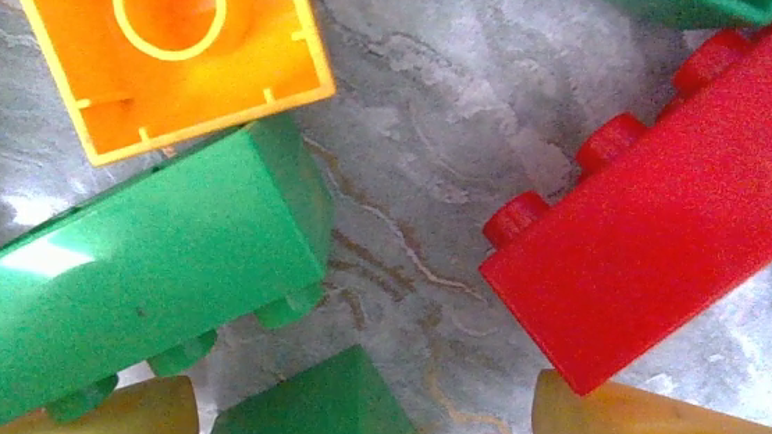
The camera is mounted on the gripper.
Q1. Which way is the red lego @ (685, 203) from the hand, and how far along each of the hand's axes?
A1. Right 4 cm; up 4 cm; back 1 cm

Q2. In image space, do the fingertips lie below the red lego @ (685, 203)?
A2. Yes

